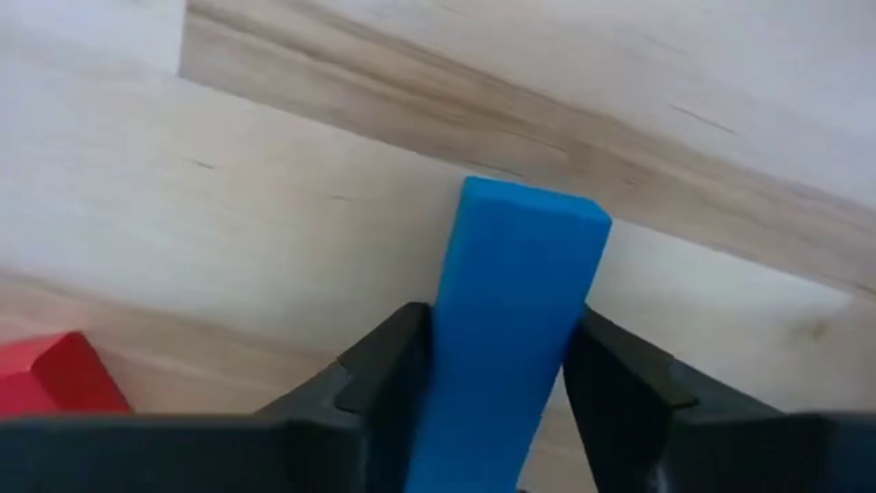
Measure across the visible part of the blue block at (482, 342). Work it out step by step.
Real size ≈ 2.7 cm
Edge pixels: (433, 330), (562, 362)
Apparent size = √((562 − 433)² + (362 − 330)²) = 133 px
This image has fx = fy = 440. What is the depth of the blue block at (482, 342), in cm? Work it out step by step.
Depth = focal length × real size ÷ apparent size = 440 × 2.7 ÷ 133 = 8.9 cm
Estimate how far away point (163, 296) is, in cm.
9.0
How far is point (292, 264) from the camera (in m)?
0.088
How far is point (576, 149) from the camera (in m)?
0.082
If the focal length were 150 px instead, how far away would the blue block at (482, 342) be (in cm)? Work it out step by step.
Depth = focal length × real size ÷ apparent size = 150 × 2.7 ÷ 133 = 3.0 cm
